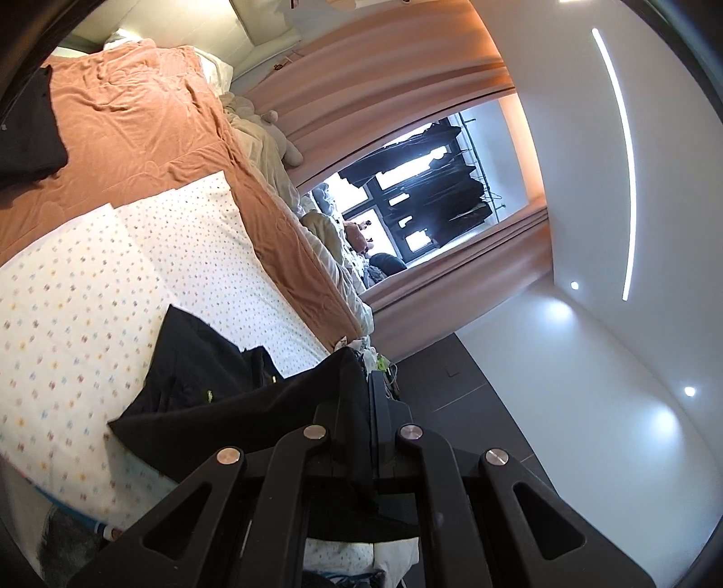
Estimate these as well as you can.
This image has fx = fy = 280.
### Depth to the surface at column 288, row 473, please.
roughly 0.06 m

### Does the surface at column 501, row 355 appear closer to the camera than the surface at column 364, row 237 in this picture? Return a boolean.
true

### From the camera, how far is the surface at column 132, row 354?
roughly 0.28 m

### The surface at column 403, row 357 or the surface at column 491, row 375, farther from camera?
the surface at column 403, row 357

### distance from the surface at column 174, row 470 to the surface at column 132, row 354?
roughly 0.22 m

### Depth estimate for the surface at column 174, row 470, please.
roughly 0.15 m

